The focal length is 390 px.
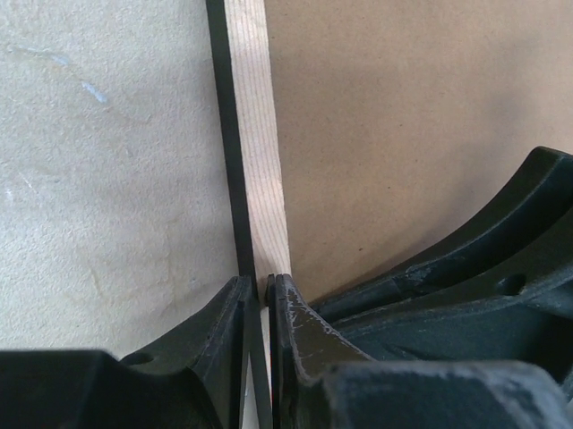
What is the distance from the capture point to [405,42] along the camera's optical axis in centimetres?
19.0

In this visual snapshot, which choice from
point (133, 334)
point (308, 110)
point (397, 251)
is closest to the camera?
point (133, 334)

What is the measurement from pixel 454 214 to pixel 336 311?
10.3cm

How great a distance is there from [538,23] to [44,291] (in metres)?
0.29

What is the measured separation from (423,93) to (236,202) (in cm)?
11.5

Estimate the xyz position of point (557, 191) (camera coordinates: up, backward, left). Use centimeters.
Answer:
(0.8, -13.7, -9.6)

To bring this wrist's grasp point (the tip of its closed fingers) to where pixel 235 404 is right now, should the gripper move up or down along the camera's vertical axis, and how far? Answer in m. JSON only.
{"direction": "down", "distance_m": 0.026}

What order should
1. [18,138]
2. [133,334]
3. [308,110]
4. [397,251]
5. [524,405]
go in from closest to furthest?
[524,405] → [18,138] → [133,334] → [308,110] → [397,251]

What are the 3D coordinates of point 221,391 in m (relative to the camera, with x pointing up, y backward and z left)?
(-0.037, -0.080, 0.014)

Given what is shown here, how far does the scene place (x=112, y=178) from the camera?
0.14 m

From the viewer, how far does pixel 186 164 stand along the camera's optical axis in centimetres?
14.9

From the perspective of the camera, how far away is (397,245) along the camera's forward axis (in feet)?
0.66

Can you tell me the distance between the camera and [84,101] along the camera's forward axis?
0.13m

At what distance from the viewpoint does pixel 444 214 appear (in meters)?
0.21

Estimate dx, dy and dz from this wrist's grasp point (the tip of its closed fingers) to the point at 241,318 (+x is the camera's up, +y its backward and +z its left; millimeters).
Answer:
(-5, 31, 4)

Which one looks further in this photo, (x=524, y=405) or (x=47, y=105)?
(x=47, y=105)

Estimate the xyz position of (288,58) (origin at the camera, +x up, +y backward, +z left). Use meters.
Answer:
(0.066, -0.164, -0.001)

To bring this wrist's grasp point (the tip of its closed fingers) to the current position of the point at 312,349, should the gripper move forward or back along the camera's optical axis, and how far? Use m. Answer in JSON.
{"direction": "back", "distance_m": 0.072}

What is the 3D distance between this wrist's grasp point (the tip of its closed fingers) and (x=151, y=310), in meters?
0.04

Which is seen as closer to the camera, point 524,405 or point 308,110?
point 524,405

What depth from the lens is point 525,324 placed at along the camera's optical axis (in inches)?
4.61

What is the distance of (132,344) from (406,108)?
16.6 centimetres

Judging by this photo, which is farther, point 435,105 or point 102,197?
point 435,105

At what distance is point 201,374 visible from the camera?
61 mm

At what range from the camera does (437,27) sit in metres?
0.20

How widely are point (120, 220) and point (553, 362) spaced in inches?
5.87

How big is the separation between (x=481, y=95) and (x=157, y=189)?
184mm
